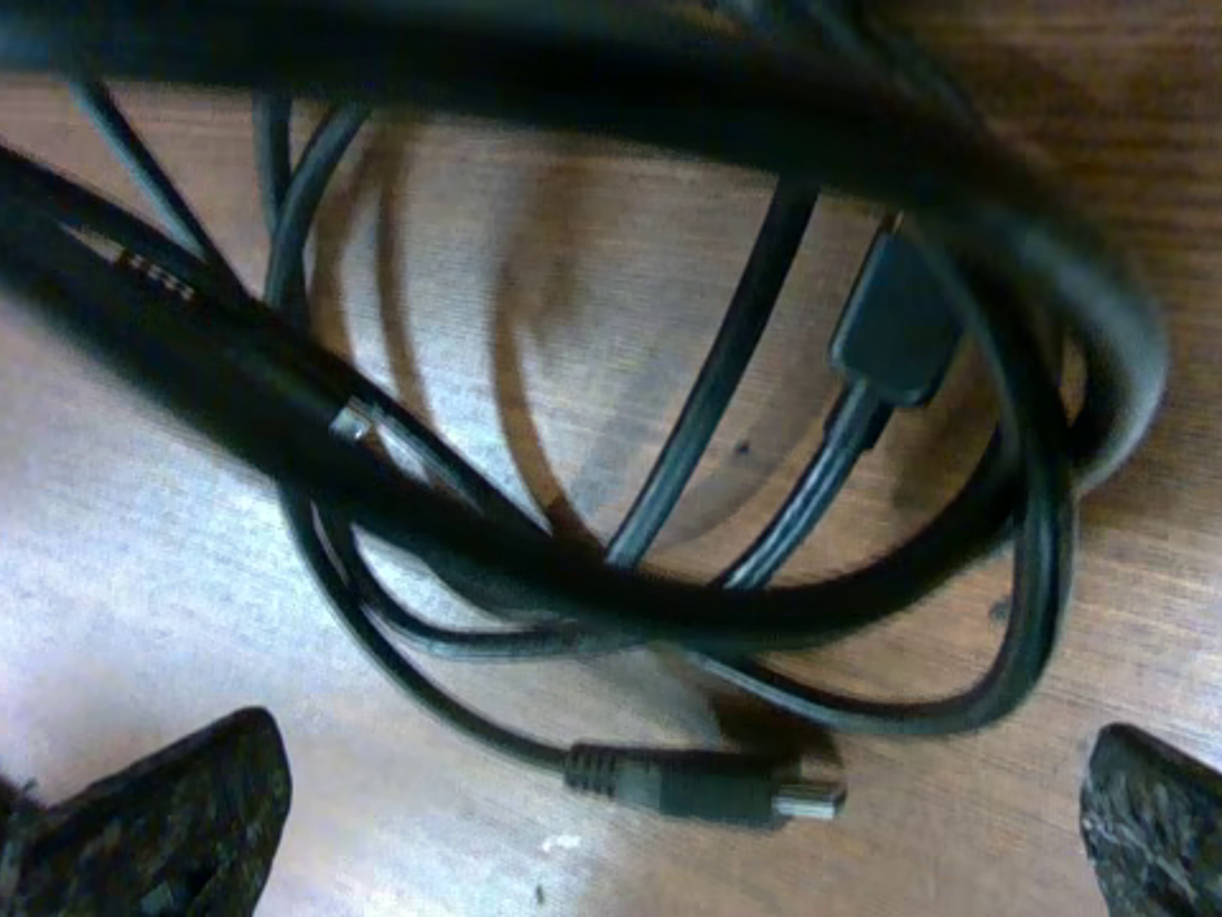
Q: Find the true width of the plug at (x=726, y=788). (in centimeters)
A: 1.2 centimeters
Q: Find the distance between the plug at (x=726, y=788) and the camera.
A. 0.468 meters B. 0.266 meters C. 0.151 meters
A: C.
